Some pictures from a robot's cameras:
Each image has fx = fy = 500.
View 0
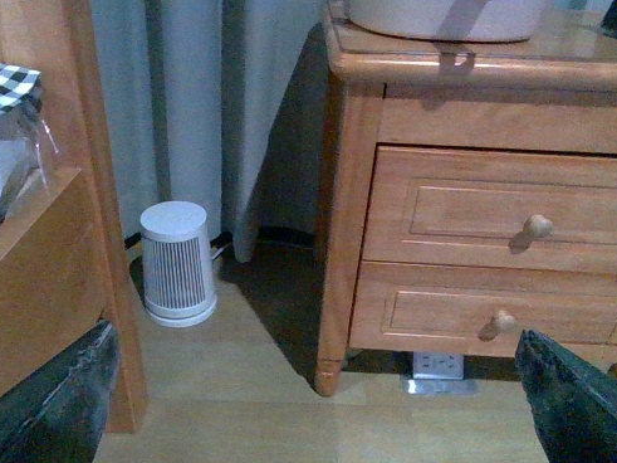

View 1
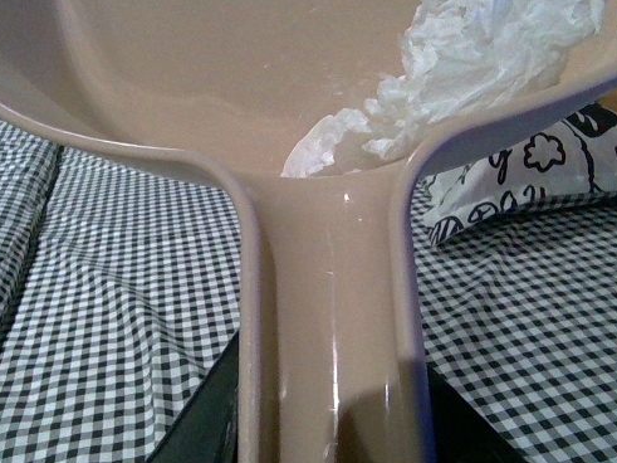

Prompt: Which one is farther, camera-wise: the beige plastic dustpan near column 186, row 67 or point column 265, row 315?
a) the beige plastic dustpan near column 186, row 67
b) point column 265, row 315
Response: a

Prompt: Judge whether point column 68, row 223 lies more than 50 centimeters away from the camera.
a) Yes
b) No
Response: a

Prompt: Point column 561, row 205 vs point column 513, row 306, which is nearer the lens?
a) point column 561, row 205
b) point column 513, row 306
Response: b

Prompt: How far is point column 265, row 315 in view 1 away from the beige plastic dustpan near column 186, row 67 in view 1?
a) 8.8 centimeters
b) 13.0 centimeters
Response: b

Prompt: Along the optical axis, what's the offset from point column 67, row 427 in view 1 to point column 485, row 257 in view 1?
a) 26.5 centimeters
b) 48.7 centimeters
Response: a

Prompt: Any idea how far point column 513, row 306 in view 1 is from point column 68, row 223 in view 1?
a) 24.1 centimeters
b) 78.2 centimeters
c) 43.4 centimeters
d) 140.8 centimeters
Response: b

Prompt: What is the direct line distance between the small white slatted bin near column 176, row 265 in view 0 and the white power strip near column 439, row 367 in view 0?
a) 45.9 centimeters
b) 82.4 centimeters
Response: a

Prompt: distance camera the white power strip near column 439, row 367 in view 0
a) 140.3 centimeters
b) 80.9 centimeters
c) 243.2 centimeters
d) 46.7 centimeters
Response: b

